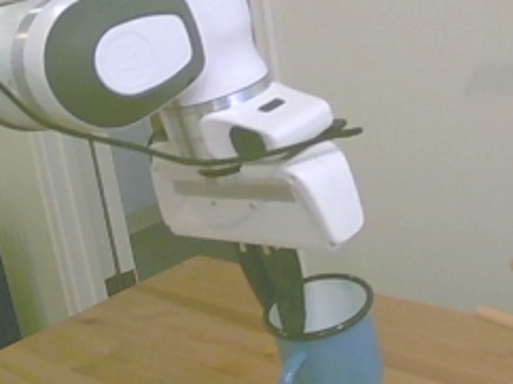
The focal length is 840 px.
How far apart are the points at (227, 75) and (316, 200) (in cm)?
10.9
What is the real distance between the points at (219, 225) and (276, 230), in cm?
6.8
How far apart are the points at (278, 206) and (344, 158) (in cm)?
6.2
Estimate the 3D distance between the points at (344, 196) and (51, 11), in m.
0.228
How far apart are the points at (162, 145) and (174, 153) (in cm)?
3.6
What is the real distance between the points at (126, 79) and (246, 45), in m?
0.108
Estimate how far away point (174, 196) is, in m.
0.697
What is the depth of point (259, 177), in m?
0.616
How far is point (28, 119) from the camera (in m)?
0.592
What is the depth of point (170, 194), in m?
0.700
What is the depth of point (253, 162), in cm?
59.3
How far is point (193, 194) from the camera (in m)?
0.677
